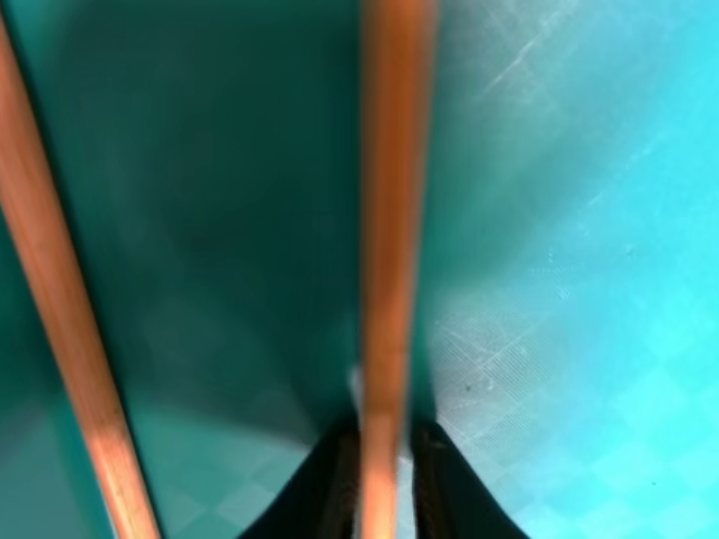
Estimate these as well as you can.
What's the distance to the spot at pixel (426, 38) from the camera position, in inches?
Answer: 2.6 inches
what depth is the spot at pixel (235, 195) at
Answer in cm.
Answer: 7.6 centimeters
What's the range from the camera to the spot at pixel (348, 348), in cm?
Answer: 8.7 centimeters
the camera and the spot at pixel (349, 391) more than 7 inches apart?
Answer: no
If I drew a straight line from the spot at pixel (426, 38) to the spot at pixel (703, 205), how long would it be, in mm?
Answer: 53 millimeters
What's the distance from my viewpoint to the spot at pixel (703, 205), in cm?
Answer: 7.6 centimeters
